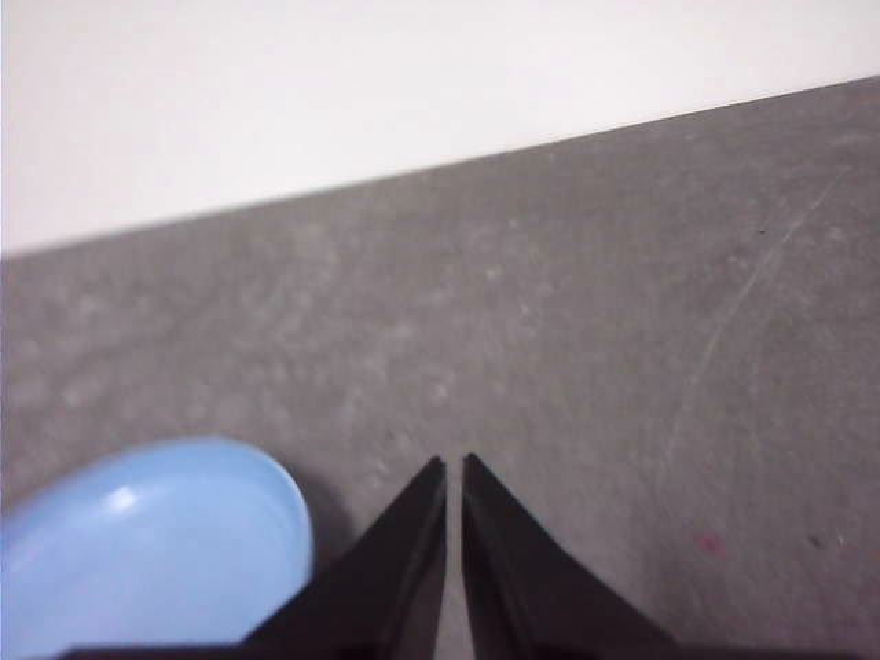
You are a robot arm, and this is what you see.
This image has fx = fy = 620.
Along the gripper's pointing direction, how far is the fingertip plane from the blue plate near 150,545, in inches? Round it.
6 inches

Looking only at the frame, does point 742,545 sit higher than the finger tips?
no

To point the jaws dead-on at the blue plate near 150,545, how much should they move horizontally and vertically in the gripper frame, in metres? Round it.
left: 0.15 metres / down: 0.14 metres

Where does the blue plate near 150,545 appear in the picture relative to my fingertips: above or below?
below

